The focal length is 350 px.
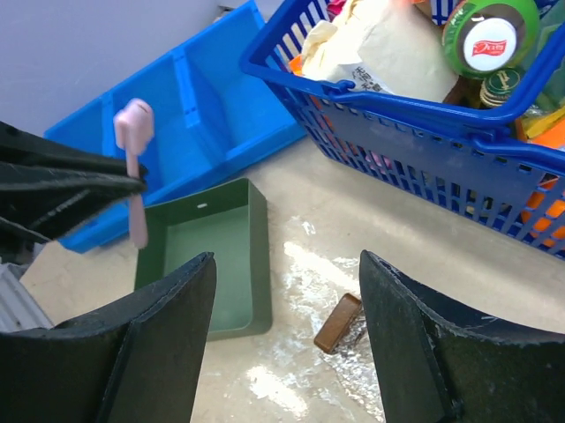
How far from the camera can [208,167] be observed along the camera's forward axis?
51.8 centimetres

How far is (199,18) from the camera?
798mm

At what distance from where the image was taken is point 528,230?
1.072ft

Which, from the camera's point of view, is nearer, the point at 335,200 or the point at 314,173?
the point at 335,200

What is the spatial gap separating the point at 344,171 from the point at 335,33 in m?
0.216

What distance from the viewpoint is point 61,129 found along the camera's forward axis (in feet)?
2.085

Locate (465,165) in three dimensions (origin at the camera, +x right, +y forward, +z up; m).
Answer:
(0.145, 0.283, 0.042)

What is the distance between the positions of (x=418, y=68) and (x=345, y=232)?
8.77 inches

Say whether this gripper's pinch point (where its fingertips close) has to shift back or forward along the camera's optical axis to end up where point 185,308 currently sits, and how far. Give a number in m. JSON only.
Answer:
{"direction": "back", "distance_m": 0.043}

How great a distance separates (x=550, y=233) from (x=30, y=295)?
801 millimetres

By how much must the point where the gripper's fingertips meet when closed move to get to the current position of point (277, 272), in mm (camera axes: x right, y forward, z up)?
(-14, 318, -57)

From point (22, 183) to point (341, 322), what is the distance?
0.269m

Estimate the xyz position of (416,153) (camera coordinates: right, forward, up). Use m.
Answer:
(0.117, 0.319, 0.058)

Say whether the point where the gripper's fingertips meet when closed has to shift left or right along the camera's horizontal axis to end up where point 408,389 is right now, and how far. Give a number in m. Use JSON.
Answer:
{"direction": "right", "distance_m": 0.032}

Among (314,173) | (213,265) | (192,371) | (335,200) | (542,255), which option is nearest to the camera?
(192,371)

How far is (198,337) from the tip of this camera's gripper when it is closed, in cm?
4.8

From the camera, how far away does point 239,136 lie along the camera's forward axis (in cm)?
59.8

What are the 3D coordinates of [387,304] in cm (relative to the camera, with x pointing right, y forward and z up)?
(3.0, 10.5, -2.7)

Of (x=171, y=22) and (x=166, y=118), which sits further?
(x=171, y=22)

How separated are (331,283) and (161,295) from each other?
35.6cm

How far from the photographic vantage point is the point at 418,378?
0.081 meters

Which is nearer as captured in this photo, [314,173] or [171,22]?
[314,173]

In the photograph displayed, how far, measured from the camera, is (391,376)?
0.334 ft

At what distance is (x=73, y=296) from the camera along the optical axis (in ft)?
1.960

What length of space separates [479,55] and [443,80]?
7.0 centimetres

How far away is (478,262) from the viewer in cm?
37.9

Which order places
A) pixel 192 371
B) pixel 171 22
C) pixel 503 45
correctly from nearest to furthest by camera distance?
pixel 192 371, pixel 503 45, pixel 171 22
